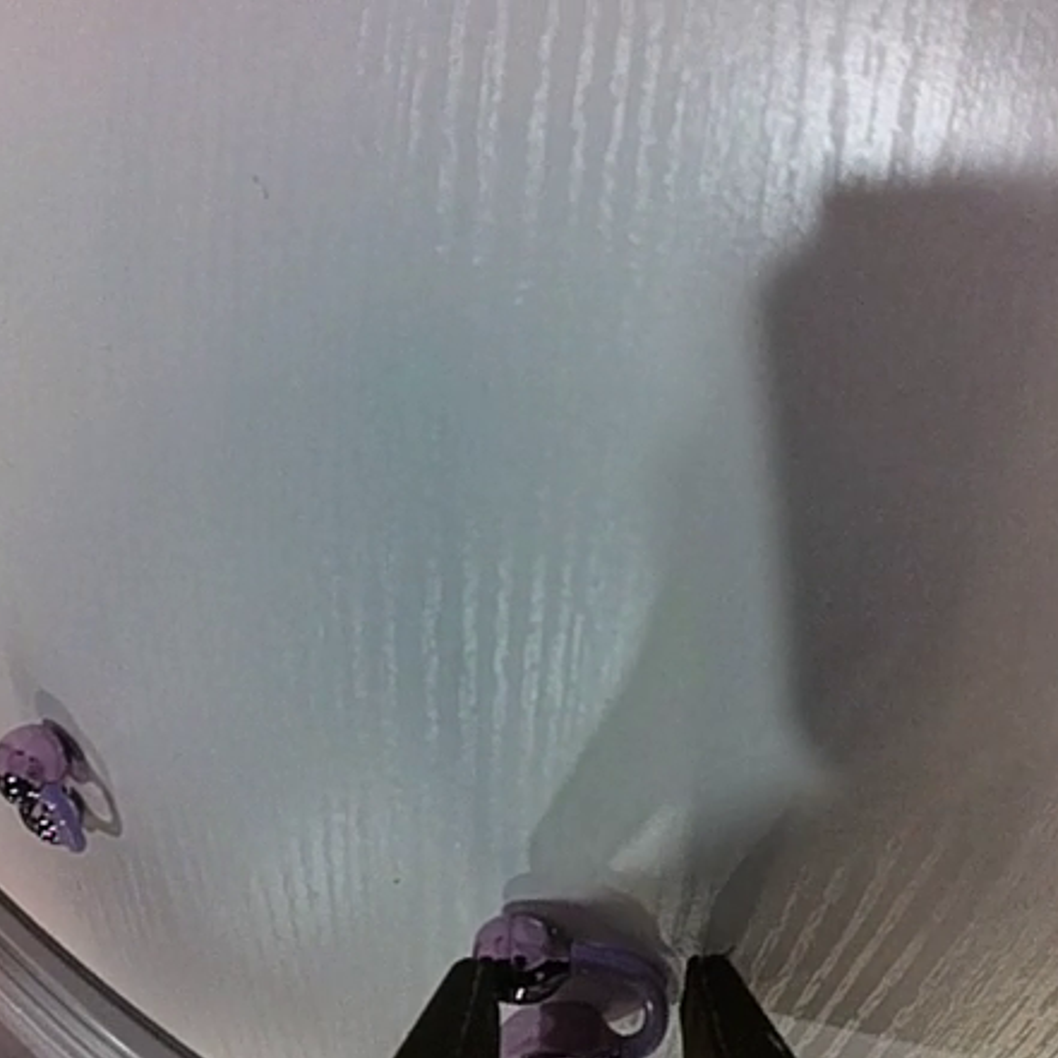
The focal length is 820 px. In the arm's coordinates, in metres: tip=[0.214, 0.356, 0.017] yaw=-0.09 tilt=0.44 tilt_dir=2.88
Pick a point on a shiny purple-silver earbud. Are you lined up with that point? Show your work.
Shiny purple-silver earbud: pixel (572, 987)
Going straight down, the gripper lands at: (605, 965)
Gap right in the picture ≈ -0.005 m
Gap up in the picture ≈ -0.003 m
Picture right, in the arm's axes = (cos(yaw), sin(yaw)) = (cos(-0.09), sin(-0.09)) = (0.996, -0.090)
Picture up, in the arm's axes = (-sin(yaw), cos(yaw)) = (0.090, 0.996)
Move = gap right * picture right + gap up * picture up = -0.005 * (0.996, -0.090) + (-0.003) * (0.090, 0.996) = (-0.005, -0.003) m
New position = tip + move = (0.214, 0.356) + (-0.005, -0.003) = (0.209, 0.353) m
Length of the move = sqrt((-0.005)^2 + (-0.003)^2) = 0.006 m
Lined up (within 0.02 m)? 0.006 < 0.02, so yes
